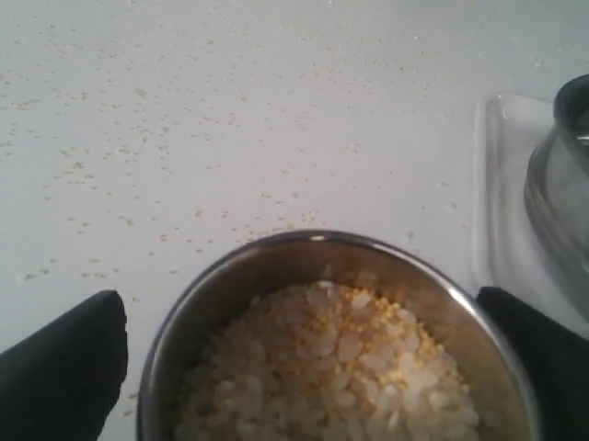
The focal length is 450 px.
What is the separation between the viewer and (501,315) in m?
0.105

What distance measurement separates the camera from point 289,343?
95 mm

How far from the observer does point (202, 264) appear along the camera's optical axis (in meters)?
0.186

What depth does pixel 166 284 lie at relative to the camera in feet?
0.582

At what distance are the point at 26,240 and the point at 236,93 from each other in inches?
5.87

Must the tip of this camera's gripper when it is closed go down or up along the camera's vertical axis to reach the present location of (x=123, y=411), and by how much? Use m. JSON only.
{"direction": "down", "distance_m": 0.036}

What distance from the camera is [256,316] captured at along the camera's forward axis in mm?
101

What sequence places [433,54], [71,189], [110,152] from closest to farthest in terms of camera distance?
1. [71,189]
2. [110,152]
3. [433,54]

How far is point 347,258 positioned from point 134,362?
0.308ft

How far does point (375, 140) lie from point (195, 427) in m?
0.210

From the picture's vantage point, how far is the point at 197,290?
0.288 ft

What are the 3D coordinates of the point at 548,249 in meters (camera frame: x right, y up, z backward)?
(0.111, -0.021, -0.198)

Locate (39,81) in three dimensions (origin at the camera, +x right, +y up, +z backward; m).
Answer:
(-0.147, 0.069, -0.264)

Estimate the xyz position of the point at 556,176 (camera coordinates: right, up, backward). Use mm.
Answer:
(118, 10, -205)

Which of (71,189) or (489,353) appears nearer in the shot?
(489,353)

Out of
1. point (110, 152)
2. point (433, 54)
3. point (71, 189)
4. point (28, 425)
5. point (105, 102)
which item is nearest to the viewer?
point (28, 425)

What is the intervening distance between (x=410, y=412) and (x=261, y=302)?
0.038 meters

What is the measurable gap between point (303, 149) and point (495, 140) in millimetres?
118

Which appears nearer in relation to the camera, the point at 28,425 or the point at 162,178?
the point at 28,425

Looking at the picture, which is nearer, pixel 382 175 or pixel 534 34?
pixel 382 175

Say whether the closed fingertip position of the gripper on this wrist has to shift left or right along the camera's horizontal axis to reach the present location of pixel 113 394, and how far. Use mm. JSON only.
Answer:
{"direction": "left", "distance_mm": 45}

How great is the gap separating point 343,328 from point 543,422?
0.042 m

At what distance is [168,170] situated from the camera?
225 mm

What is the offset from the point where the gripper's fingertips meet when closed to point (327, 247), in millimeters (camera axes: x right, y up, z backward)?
(6, 21, 17)

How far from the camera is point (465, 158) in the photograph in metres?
0.264

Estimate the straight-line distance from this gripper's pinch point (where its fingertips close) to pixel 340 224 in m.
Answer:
0.099

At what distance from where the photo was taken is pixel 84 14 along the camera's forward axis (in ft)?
1.102
